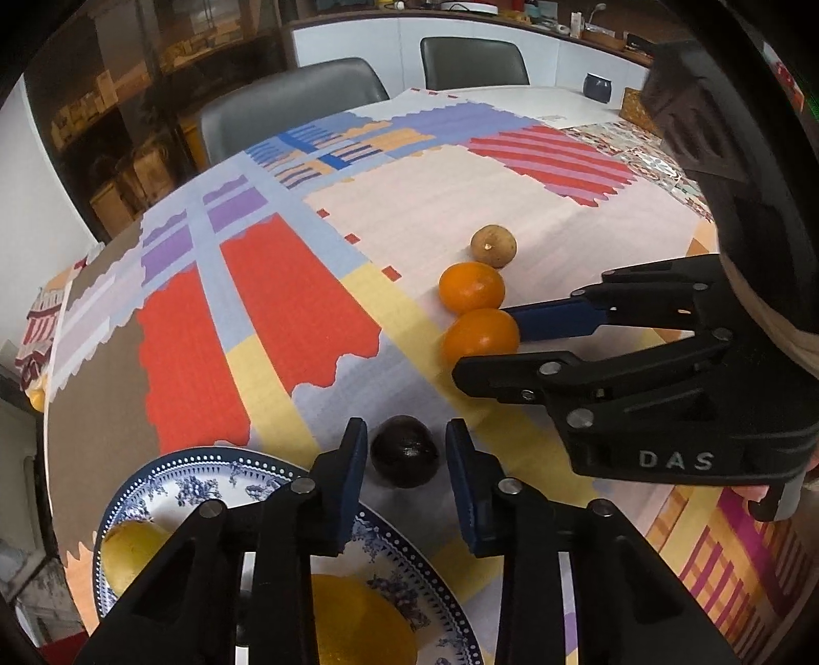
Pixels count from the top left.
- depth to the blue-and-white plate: 11 cm
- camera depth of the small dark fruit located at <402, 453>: 11 cm
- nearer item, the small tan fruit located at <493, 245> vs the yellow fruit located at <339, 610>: the yellow fruit
